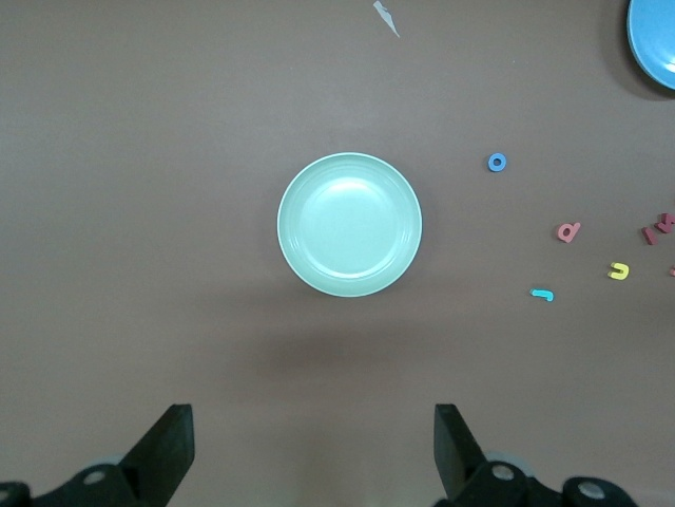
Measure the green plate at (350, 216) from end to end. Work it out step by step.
Real size ≈ 19.7 cm
Opposite edges: (277, 224), (421, 224)
Apparent size = 421 - 277 = 144 px
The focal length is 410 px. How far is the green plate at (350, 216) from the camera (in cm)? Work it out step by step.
Depth = focal length * real size / apparent size = 410 * 19.7 / 144 = 56.1 cm
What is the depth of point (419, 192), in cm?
58.0
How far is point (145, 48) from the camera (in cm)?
54.4
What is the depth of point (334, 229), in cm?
58.1
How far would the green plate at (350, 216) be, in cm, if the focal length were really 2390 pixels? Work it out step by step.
Depth = focal length * real size / apparent size = 2390 * 19.7 / 144 = 327.0 cm
